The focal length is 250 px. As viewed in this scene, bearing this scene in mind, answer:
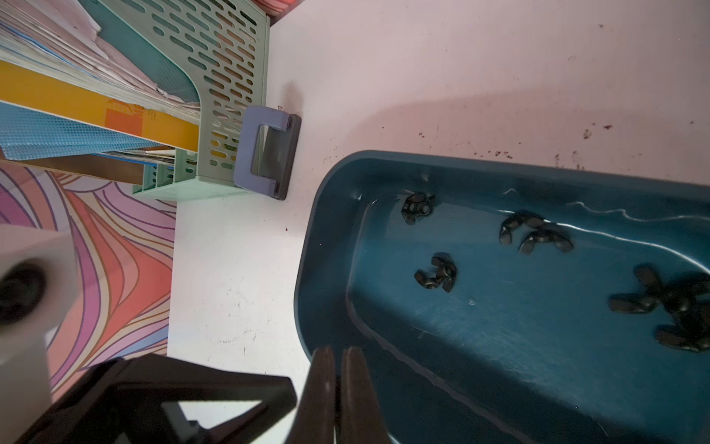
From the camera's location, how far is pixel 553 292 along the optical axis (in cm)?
16.2

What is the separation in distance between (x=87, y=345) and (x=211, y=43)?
62.3cm

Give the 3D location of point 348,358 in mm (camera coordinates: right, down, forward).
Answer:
(2, 40, 78)

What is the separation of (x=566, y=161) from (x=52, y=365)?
0.85m

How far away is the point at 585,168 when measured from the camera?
0.16 metres

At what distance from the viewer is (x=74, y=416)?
98 millimetres

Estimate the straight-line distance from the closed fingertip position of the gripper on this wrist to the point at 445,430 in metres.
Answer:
0.13

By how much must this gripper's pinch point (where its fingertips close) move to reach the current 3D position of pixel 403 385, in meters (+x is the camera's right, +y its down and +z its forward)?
(0.047, 0.070, 0.101)

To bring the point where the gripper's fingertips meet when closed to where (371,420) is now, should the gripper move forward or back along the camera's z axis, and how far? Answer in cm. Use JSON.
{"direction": "back", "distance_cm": 3.8}

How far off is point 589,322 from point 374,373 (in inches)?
5.77

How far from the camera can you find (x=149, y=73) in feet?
0.93

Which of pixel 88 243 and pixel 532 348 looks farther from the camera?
pixel 88 243

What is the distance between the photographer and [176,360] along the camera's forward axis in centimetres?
13.7

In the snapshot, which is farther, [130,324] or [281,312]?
[130,324]

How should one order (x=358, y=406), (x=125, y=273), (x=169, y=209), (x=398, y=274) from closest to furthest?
1. (x=358, y=406)
2. (x=398, y=274)
3. (x=125, y=273)
4. (x=169, y=209)

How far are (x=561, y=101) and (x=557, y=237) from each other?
0.09 meters

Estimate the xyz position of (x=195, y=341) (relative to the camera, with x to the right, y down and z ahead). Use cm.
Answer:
(-29.8, 22.6, 50.2)

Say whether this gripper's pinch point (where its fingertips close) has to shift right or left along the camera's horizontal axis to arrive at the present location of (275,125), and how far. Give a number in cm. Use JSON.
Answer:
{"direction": "left", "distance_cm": 8.8}

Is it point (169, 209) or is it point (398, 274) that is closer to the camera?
point (398, 274)

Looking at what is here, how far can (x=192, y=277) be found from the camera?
0.53 meters

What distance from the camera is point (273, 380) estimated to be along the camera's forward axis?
0.14m

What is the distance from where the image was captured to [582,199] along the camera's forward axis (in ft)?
0.43

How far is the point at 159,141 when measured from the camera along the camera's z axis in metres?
0.31

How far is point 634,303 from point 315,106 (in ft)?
1.06

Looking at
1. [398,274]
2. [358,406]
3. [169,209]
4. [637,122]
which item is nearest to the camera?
[358,406]

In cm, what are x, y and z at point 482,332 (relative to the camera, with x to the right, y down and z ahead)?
(10.5, 7.7, 18.6)

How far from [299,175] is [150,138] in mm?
181
